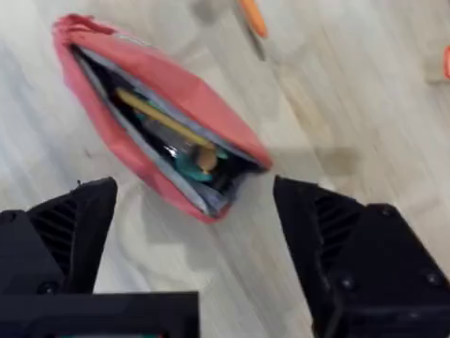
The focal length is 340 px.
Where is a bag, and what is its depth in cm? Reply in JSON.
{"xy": [161, 122], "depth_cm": 32.7}
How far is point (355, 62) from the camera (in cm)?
34.7
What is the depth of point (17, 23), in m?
0.363
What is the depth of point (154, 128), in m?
0.334
